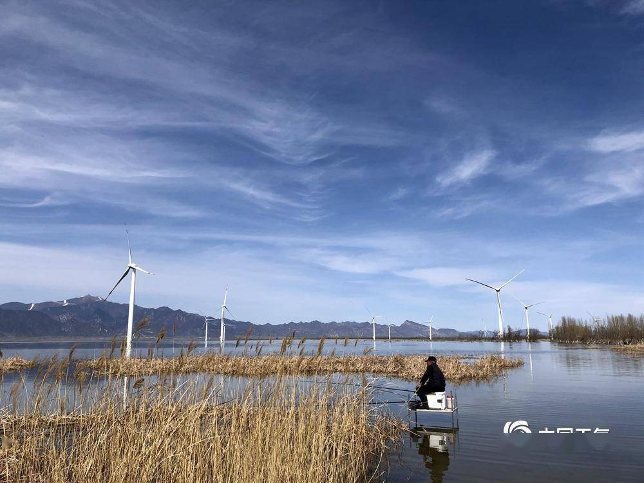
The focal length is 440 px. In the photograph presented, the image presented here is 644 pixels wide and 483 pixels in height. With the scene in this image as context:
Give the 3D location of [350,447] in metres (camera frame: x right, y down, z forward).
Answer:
(0.65, 4.68, 9.99)

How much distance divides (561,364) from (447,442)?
32.5 metres

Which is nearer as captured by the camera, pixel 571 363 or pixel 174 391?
pixel 174 391

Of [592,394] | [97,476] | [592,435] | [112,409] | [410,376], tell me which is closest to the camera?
[97,476]

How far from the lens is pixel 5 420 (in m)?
10.2

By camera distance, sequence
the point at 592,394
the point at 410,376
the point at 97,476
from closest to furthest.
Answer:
the point at 97,476
the point at 592,394
the point at 410,376

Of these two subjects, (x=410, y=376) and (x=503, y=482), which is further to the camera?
(x=410, y=376)

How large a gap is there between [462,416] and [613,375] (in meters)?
20.0

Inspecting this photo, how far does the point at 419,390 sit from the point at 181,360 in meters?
9.05

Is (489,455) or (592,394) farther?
(592,394)

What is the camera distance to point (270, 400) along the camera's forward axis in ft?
32.0

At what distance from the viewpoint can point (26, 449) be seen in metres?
7.95

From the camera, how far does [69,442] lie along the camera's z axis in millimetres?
11969

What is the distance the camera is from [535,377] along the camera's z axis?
30.3m

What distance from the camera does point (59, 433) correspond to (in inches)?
396

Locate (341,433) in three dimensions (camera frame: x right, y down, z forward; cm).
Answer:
(46, 446, 1023)

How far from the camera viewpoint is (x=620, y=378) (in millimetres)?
27812

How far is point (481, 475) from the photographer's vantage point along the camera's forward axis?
10.3 metres

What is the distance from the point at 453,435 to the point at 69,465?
11.1 meters

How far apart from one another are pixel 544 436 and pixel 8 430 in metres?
14.5

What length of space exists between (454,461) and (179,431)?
7.27 m

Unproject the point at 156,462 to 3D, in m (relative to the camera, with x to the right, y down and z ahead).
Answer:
(-2.85, 3.79, 7.55)

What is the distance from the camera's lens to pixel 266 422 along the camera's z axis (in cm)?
903
